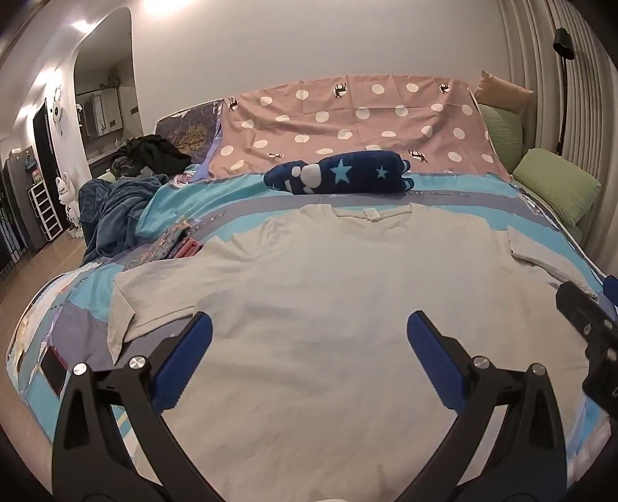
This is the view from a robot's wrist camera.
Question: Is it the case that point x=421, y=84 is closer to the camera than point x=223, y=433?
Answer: no

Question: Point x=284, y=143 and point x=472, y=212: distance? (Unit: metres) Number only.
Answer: 0.839

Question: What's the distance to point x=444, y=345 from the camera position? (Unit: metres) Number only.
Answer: 0.076

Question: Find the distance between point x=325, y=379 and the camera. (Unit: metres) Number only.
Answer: 0.176

